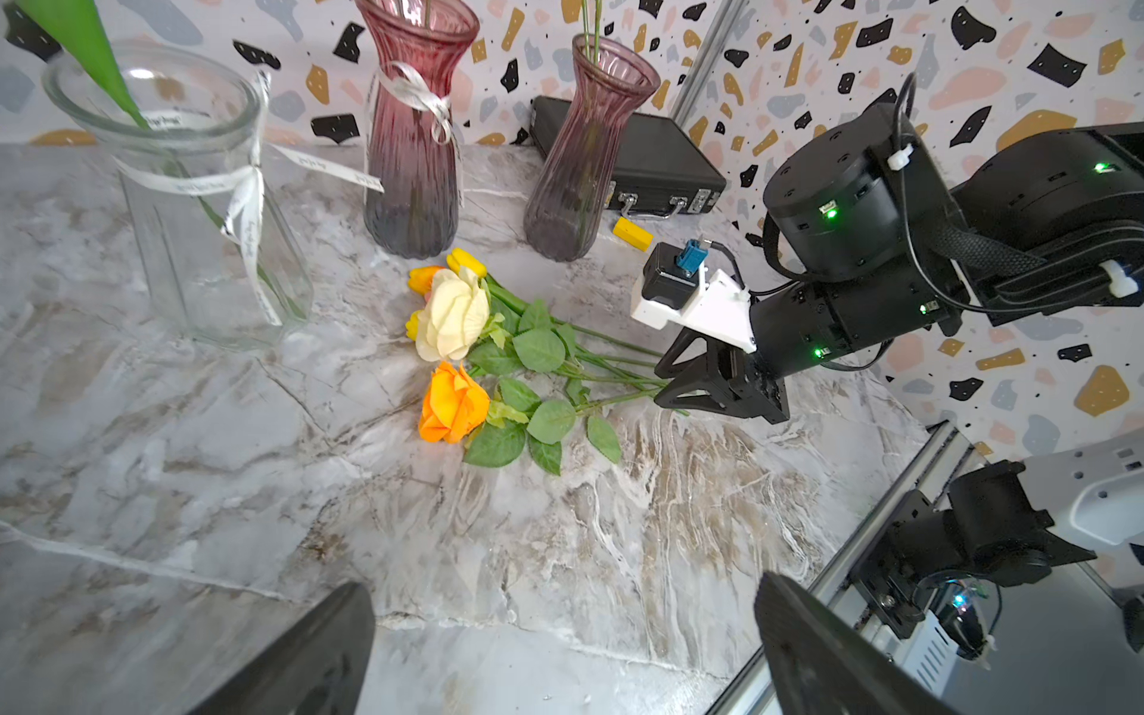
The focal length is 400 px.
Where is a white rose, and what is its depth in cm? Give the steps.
Location: (454, 316)
Edges: (438, 361), (470, 269)
Span in the image = sqrt((470 - 438)^2 + (361 - 269)^2) = 97 px
Physical span ≈ 8.4 cm
Depth = focal length * physical span / span in the image = 400 * 8.4 / 97 = 34.6 cm
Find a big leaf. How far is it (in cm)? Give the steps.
Location: (554, 418)
Edges: (539, 440), (565, 400)
Span in the image = sqrt((565 - 539)^2 + (440 - 400)^2) = 48 px
Physical span ≈ 4.5 cm
Depth = focal length * physical span / span in the image = 400 * 4.5 / 48 = 37.5 cm
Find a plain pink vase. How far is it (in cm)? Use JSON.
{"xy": [617, 83], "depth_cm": 38.6}
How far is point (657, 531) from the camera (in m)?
0.382
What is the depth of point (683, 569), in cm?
37.2
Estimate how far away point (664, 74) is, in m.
0.788
